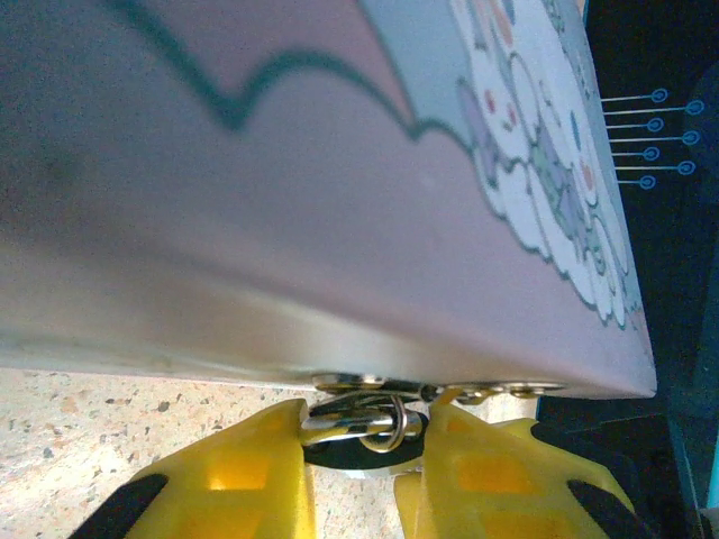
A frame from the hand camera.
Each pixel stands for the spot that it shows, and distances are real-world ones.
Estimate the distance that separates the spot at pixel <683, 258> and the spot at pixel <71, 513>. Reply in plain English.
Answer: ~0.654 m
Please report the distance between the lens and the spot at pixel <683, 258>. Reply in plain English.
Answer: About 0.546 m from the camera.
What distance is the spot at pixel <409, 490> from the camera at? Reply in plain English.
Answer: The camera is 0.119 m from the spot at pixel <409, 490>.
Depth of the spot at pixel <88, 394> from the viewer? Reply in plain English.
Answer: Maybe 0.115 m.
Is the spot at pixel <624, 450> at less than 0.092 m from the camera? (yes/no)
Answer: No.
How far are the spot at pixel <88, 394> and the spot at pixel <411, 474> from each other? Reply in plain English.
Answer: Roughly 0.089 m.
